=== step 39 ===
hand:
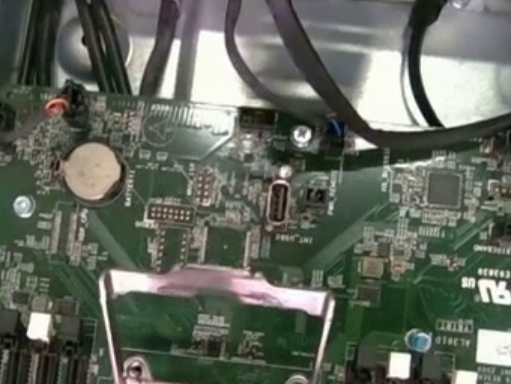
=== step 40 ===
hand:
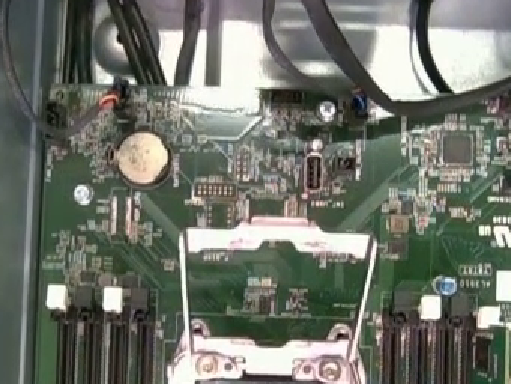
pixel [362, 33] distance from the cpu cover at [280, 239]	0.096 metres
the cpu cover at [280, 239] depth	0.231 metres
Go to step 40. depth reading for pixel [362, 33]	0.260 metres
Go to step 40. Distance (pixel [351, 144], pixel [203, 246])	0.070 metres
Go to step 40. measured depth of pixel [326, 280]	0.230 metres
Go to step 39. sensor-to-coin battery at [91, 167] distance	0.206 metres
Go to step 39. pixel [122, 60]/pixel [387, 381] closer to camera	Pixel [387, 381]
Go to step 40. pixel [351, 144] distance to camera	0.238 metres
